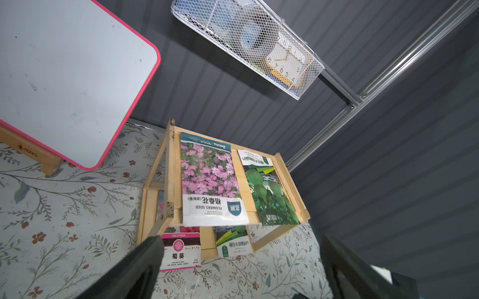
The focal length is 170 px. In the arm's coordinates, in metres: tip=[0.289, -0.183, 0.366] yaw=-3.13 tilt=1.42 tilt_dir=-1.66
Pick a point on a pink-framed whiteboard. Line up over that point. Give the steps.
Pink-framed whiteboard: pixel (78, 64)
Where the gripper would land: below the image
Offset right in the image ≈ -0.267 m
Offset up in the image ≈ 0.298 m
Image right, in the arm's axes = (cos(yaw), sin(yaw)) = (cos(-3.13), sin(-3.13)) = (-1.000, -0.012)
Image up, in the arm's axes = (-sin(yaw), cos(yaw)) = (0.012, -1.000)
Move = offset right * image right + offset up * image up = -0.267 * (-1.000, -0.012) + 0.298 * (0.012, -1.000) = (0.271, -0.295) m
Goal = tip + move = (0.289, -0.183) + (0.271, -0.295) = (0.560, -0.478) m
Length of the move = sqrt(0.271^2 + (-0.295)^2) = 0.401 m
Lined up before moving (within 0.02 m)? 0.401 >= 0.02, so no
